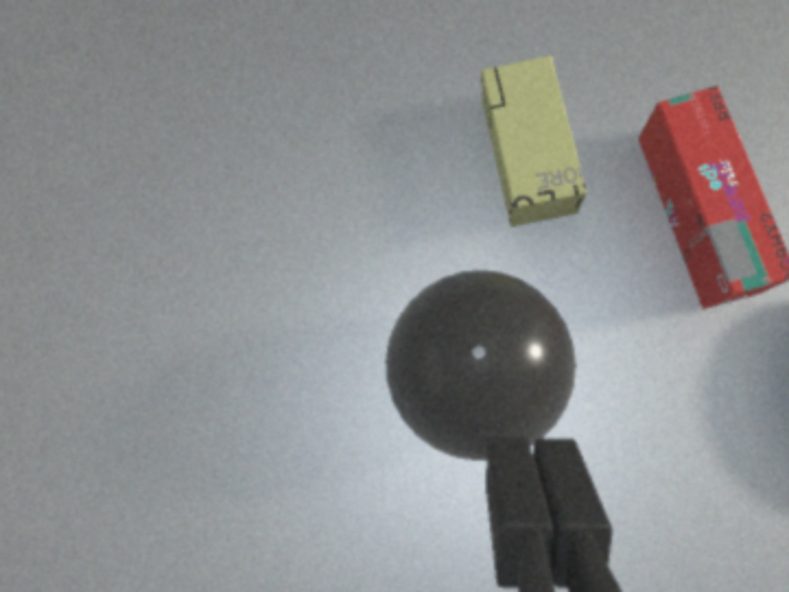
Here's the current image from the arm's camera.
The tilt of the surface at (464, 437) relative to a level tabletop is 53 deg.
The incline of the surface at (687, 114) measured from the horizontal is 0 deg.
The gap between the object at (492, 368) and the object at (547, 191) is 1.2 inches.
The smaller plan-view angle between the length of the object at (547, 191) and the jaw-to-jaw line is 78 deg.
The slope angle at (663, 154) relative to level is 90 deg.
